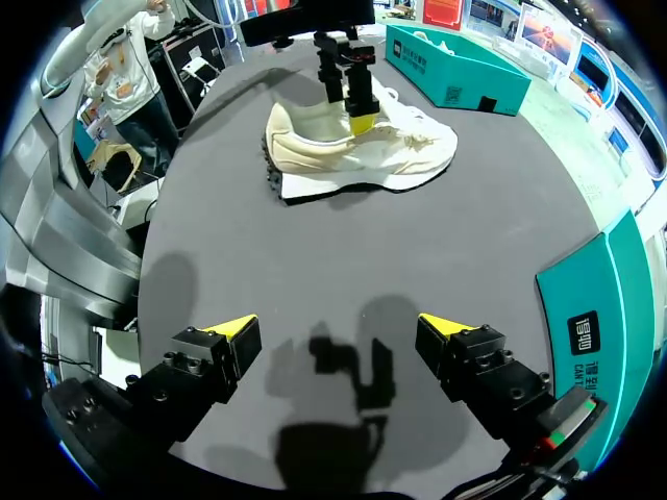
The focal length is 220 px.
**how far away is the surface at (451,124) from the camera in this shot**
0.370 m

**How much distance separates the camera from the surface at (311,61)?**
0.564 m

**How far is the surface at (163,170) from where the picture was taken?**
0.993 m

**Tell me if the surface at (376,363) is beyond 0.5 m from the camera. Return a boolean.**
false

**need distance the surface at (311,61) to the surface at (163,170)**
1.087 m

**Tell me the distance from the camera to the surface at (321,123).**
0.270 m

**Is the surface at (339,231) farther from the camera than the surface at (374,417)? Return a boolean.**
true

